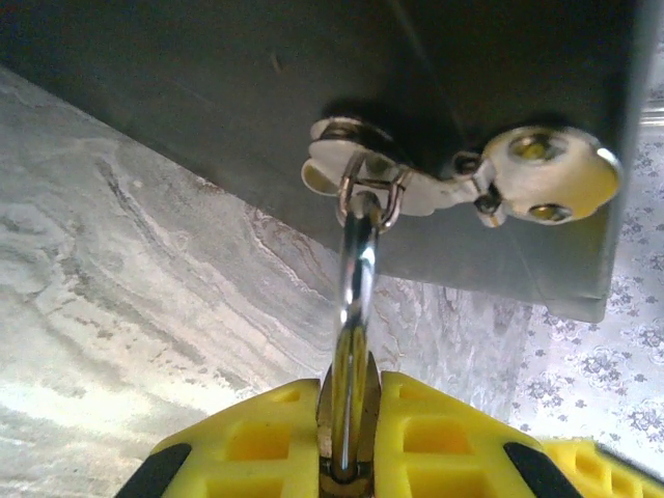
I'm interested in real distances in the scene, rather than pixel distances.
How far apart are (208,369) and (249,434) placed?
0.141 feet

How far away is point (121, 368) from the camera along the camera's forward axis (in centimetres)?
8.9

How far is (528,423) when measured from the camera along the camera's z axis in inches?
24.11

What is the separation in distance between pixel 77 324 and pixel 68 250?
15mm

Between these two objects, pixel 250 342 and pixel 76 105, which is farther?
pixel 250 342

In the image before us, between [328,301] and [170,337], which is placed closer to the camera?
[170,337]

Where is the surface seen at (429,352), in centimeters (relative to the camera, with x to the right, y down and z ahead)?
(5.6, 6.3, 24.9)

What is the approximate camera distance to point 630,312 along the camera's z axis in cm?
60.0

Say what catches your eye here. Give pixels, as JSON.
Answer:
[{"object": "thin silvery shackle", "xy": [352, 410]}]

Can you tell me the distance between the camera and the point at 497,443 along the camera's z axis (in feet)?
0.21

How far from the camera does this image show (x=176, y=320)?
99mm

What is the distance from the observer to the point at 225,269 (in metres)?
0.11

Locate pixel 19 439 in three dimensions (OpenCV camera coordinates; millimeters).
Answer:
(-59, 35, 75)

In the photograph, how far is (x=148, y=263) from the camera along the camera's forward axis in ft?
0.30

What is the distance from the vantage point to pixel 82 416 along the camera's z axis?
0.08m

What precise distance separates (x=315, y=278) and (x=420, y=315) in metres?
0.11

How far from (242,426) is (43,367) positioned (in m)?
0.04

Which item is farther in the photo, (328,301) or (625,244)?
(625,244)
